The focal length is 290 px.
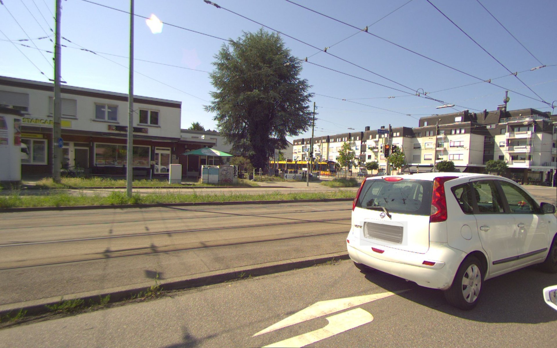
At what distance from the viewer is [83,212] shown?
8.11m

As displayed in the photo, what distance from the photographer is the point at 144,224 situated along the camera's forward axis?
683 centimetres

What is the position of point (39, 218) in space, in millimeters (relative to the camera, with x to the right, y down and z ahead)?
(-6075, 1015, 7181)

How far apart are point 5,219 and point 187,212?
423 centimetres

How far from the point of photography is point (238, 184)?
22.6 m

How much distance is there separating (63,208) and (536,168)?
3026 inches

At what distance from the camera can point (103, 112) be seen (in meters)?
23.7

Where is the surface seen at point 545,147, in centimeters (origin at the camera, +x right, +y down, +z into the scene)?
(5397, -554, 5827)

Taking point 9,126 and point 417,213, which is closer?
point 417,213

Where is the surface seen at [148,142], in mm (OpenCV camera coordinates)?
(-12635, -3050, 27238)

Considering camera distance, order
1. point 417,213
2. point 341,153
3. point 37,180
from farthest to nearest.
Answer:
point 341,153, point 37,180, point 417,213

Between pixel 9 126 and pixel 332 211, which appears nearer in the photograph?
pixel 332 211

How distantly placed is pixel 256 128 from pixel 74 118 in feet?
65.9

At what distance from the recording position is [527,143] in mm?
56390

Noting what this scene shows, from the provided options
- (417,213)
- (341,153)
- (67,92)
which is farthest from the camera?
(341,153)

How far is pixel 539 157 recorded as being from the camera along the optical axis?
2245 inches

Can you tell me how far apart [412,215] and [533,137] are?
7258 centimetres

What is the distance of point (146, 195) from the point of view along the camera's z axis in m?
10.3

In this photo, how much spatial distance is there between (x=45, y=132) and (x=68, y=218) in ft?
71.0

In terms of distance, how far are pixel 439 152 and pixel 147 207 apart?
71.0m

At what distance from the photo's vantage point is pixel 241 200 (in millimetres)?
11441

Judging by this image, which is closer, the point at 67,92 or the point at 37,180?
the point at 37,180

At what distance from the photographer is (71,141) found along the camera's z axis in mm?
24896
